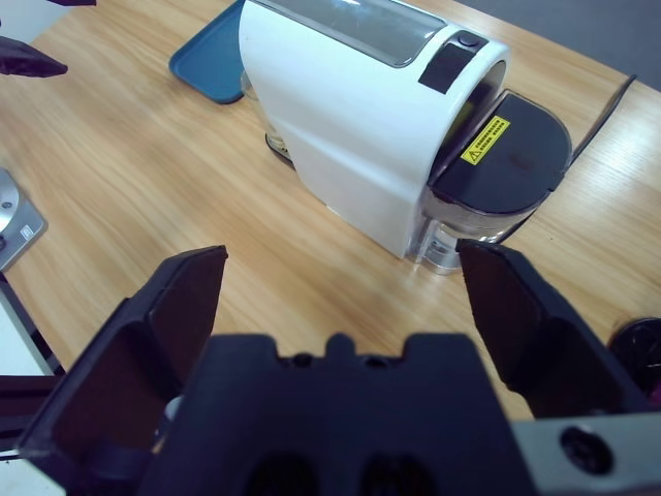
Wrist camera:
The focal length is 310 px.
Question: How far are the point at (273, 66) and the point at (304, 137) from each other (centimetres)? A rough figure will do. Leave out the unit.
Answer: 7

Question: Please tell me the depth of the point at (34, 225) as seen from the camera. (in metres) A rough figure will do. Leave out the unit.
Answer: 0.46

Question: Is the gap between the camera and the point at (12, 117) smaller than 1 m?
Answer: Yes

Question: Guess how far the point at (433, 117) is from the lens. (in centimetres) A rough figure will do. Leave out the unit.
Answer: 19

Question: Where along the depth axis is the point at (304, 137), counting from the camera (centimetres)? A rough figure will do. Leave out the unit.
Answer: 29

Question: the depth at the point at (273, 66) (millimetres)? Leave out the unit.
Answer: 242

